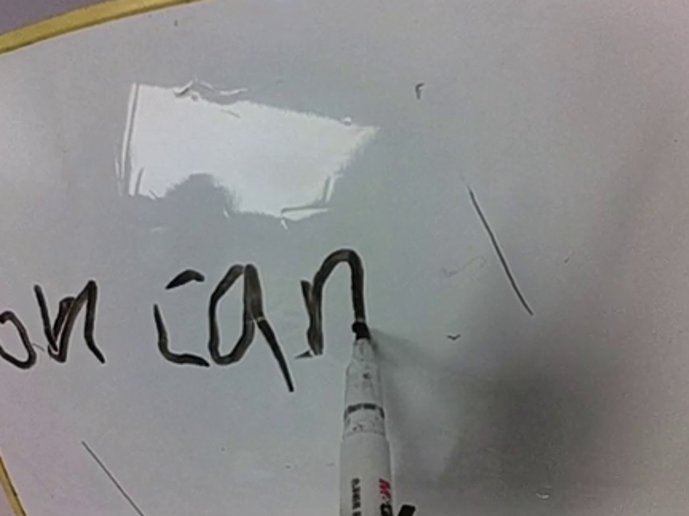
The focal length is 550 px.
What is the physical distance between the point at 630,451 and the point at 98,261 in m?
0.15

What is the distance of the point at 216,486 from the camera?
146 millimetres

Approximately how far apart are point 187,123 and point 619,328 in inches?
4.38

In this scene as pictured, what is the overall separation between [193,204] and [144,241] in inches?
0.66

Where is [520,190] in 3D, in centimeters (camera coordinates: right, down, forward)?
(3.8, -1.5, 11.4)

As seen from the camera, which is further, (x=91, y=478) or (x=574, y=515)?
(x=91, y=478)

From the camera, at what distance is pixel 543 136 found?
110mm

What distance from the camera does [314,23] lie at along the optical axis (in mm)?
110

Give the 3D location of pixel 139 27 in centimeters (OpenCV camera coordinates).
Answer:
(-4.8, -5.4, 11.5)

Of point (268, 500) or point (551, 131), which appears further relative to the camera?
point (268, 500)

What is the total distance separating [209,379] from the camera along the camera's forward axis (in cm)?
13.6

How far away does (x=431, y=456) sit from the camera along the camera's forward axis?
133 mm

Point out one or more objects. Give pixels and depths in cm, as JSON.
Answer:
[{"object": "marker", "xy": [364, 445], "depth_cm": 10.4}, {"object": "whiteboard", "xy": [632, 126], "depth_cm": 10.6}]

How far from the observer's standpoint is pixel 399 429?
0.13 metres

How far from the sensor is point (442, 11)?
0.346 feet

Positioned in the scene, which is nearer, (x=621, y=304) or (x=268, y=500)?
(x=621, y=304)

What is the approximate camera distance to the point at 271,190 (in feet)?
0.40

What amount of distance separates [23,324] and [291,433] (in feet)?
0.28
